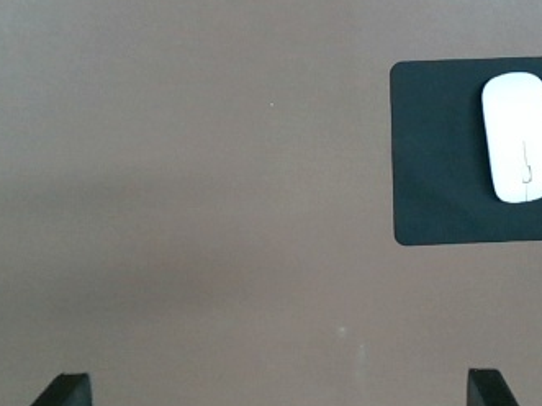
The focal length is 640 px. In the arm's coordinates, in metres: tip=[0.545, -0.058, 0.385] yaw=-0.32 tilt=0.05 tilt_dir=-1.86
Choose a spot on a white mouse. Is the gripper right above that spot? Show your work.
White mouse: pixel (516, 99)
Spot straight below the gripper: (310, 153)
Gap right in the image ≈ 0.175 m
Gap up in the image ≈ 0.045 m
Image right, in the arm's axes = (cos(yaw), sin(yaw)) = (cos(-0.32), sin(-0.32)) = (0.949, -0.315)
Image up, in the arm's axes = (-sin(yaw), cos(yaw)) = (0.315, 0.949)
Move = gap right · image right + gap up · image up = 0.175 · (0.949, -0.315) + 0.045 · (0.315, 0.949) = (0.180, -0.012) m
Goal = tip + move = (0.545, -0.058) + (0.180, -0.012) = (0.725, -0.070) m
Distance to move = √(0.180² + (-0.012)²) = 0.180 m
Lined up (within 0.02 m)? 0.180 ≥ 0.02, so no
